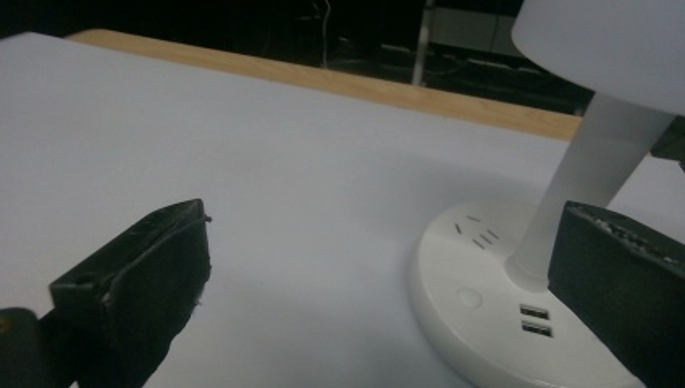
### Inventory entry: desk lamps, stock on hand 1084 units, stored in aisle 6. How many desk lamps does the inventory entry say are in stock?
1084 units

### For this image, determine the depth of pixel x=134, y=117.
~13.5 inches

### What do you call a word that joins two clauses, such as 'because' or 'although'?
A word that joins clauses like that is called a conjunction.

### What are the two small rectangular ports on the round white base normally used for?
They are USB ports, normally used for charging or powering devices.

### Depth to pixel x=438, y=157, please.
~12.1 inches

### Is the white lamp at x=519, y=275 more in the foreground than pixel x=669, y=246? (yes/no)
no

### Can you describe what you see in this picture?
A white lamp with power outlets and USB ports in its round base stands on a white tabletop, with two dark gripper fingers in the foreground.

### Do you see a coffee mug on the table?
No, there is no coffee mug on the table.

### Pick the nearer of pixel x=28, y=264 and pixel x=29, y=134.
pixel x=28, y=264

